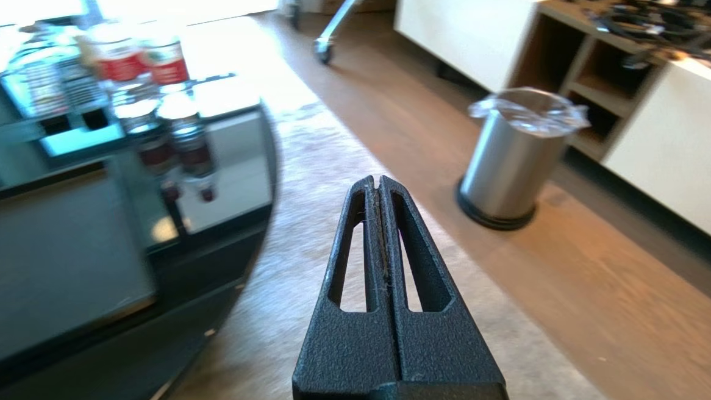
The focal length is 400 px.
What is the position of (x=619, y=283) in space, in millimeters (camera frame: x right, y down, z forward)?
(651, 208, 996)

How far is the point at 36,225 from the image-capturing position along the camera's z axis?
454 mm

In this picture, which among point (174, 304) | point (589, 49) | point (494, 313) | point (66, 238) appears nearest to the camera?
point (174, 304)

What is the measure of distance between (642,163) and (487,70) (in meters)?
0.562

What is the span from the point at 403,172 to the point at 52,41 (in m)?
0.908

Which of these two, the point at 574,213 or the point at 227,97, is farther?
the point at 574,213

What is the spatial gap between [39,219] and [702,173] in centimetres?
126.8

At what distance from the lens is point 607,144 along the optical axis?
110.1 centimetres

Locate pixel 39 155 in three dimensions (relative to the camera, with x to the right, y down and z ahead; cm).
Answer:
(-44.5, -6.3, 54.5)

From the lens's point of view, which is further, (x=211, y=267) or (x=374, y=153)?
(x=374, y=153)

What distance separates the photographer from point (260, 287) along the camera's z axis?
916mm

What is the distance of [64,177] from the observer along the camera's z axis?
50.7cm

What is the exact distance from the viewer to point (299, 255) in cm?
98.5

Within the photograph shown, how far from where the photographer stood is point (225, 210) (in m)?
0.492

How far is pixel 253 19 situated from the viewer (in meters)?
1.974

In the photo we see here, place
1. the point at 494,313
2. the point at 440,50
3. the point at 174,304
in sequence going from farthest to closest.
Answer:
the point at 440,50 → the point at 494,313 → the point at 174,304

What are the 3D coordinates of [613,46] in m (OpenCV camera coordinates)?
(0.624, -0.372, 0.993)

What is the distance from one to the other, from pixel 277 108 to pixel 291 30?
26.43 inches

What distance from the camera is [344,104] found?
4.870 ft

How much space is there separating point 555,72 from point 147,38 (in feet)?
4.169

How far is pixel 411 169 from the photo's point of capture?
1249mm

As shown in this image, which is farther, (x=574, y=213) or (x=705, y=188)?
(x=574, y=213)

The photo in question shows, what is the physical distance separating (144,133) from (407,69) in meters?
1.317
